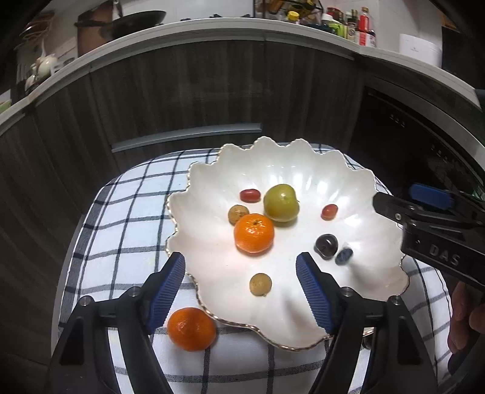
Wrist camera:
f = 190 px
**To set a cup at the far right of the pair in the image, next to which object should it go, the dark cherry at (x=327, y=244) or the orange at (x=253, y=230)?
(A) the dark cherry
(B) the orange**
A

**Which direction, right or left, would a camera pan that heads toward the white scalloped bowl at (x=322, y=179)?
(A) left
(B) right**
B

